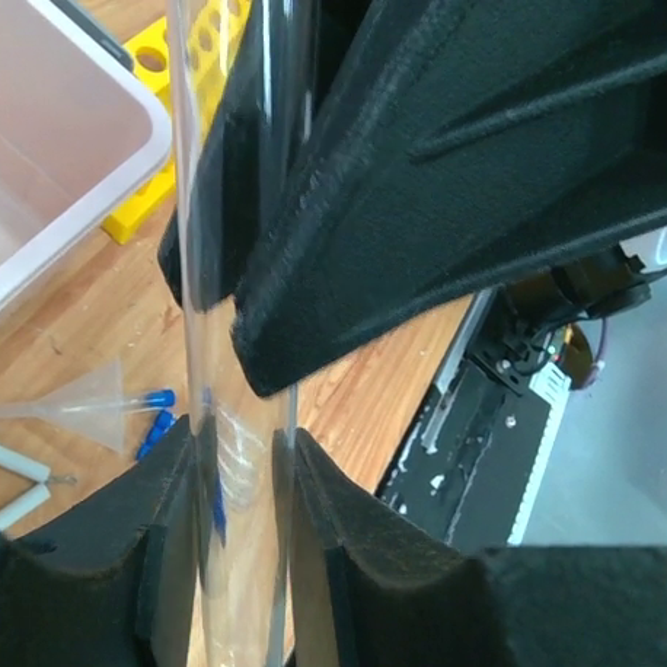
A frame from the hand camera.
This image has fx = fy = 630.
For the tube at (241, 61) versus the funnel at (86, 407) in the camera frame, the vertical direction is up.
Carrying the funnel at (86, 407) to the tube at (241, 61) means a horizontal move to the right in the frame.
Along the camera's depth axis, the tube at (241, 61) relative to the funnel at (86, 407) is closer.
